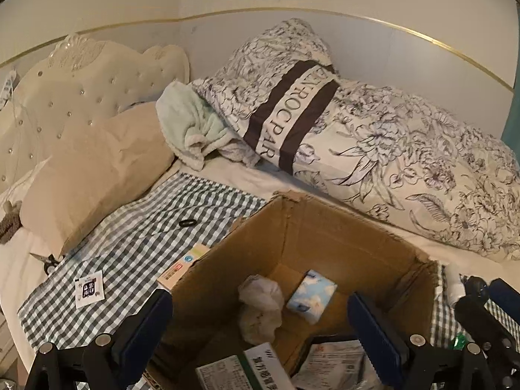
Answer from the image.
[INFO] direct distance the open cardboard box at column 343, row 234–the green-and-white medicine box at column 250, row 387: 214 mm.
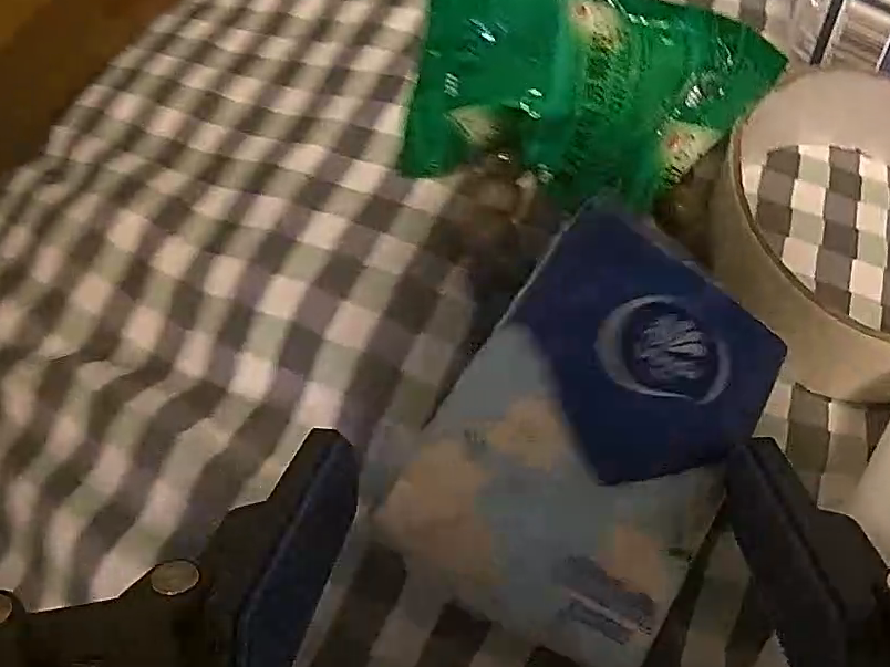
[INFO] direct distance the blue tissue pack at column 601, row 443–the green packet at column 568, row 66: 81 mm.
